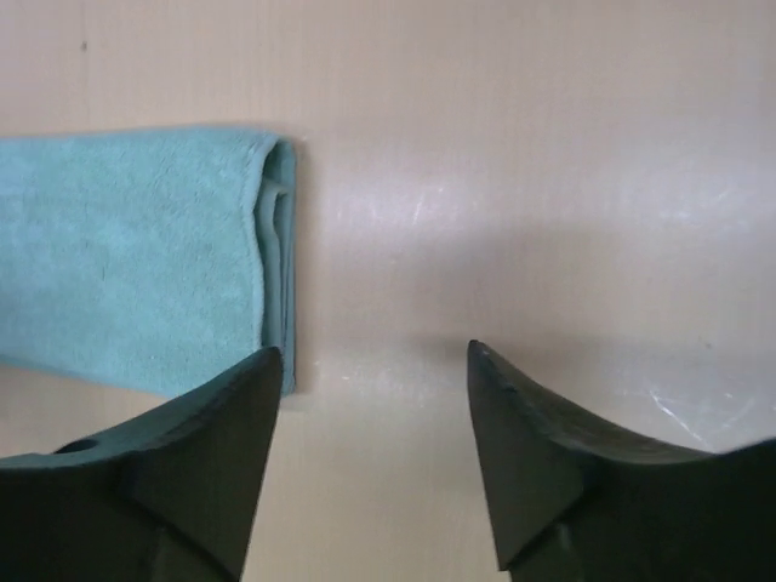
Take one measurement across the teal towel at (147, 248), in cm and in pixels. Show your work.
True size ≈ 13.5 cm
Edges: (147, 131), (147, 391)
Size in pixels = 391 - 131 = 260 px
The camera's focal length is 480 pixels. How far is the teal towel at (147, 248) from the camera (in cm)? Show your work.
Depth = focal length × true size / size in pixels = 480 × 13.5 / 260 = 24.9 cm
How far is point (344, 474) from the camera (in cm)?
22.7
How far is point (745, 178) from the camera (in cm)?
16.6
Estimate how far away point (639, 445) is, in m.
0.073
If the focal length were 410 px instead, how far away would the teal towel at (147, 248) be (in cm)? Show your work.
Depth = focal length × true size / size in pixels = 410 × 13.5 / 260 = 21.3 cm
